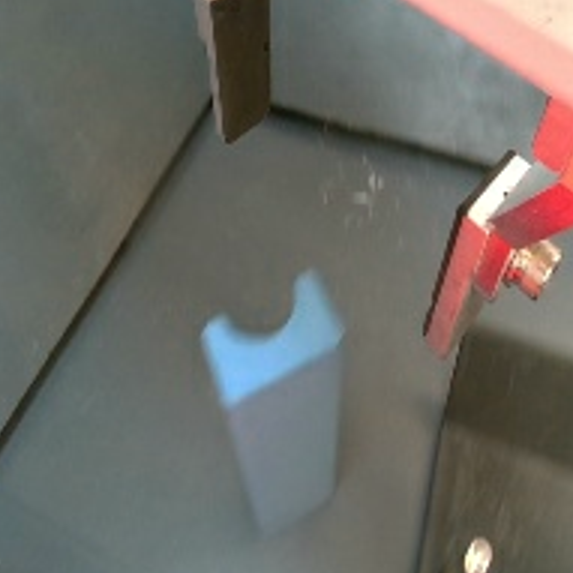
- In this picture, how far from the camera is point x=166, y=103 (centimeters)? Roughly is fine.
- 33 cm
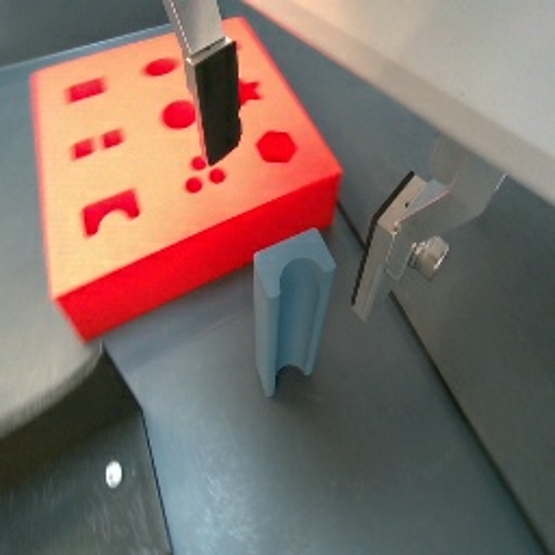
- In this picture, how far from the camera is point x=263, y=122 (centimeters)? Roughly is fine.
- 31 cm
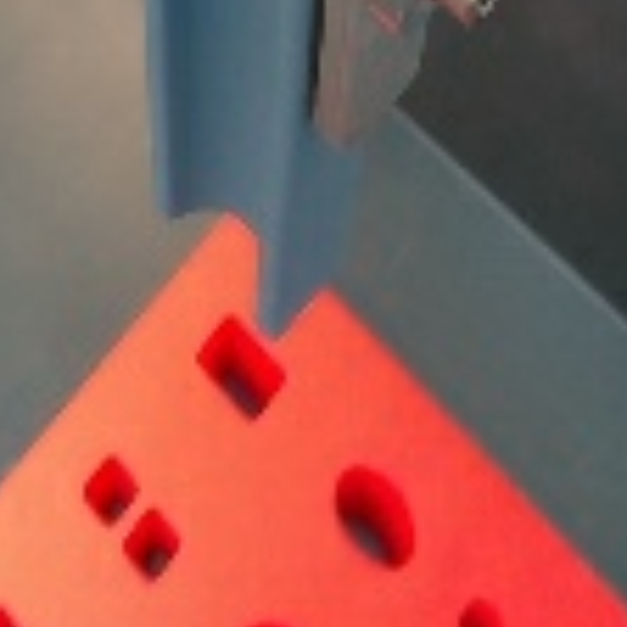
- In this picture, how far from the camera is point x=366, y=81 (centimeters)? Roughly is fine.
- 13 cm
